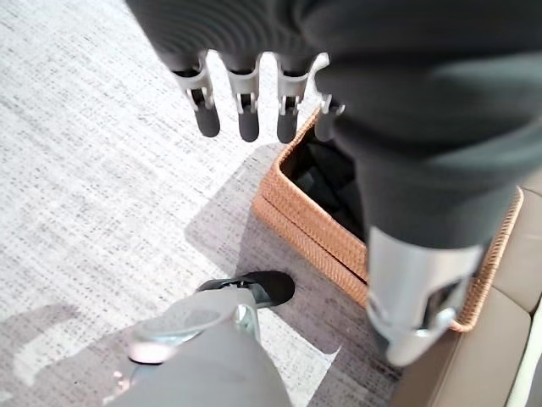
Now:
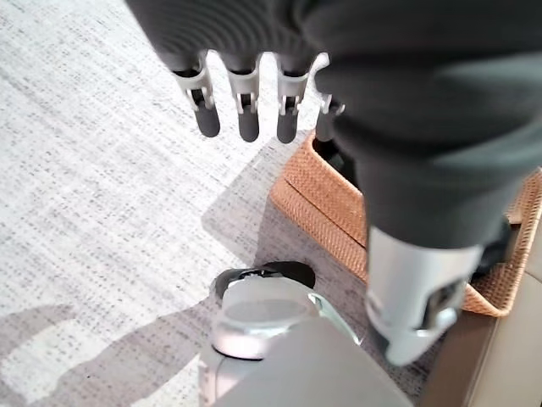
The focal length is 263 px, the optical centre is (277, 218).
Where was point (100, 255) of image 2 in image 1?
[86, 268]
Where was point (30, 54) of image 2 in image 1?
[20, 73]
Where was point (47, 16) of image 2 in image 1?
[36, 34]
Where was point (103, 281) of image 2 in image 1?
[89, 293]
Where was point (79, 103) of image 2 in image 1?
[66, 120]
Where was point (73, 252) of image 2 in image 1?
[60, 265]
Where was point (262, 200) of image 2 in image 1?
[244, 211]
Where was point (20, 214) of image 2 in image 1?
[11, 229]
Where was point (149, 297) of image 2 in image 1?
[133, 307]
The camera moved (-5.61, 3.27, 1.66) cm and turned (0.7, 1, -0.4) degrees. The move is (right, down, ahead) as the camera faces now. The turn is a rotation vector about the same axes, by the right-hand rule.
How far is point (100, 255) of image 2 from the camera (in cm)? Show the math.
In image 1: (86, 268)
Lens distortion: small
With the camera's turn undone = (86, 268) rotated by (-0.7, -1, 0.4) degrees = (78, 271)
Disparity in x = 78 − 100 = -22 px
Pixels from centre = 78 − 277 = -199 px
Depth = (focal length × move right − pixels from centre × move ahead) / disparity = (263 × (-5.61) − (-199) × 1.66) / (-22) = (-1475.43 − (-330.34)) / (-22) = -1145.09 / (-22) = 52.0 cm
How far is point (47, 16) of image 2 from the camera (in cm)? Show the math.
In image 1: (36, 34)
Lens distortion: small
With the camera's turn undone = (36, 34) rotated by (-0.7, -1, 0.4) degrees = (31, 34)
Disparity in y = 34 − 16 = 18 px
Pixels from centre = 34 − 218 = -184 px
Depth = (focal length × move down − pixels from centre × move ahead) / disparity = (263 × 3.27 − (-184) × 1.66) / 18 = (860.01 − (-305.44)) / 18 = 1165.45 / 18 = 64.7 cm
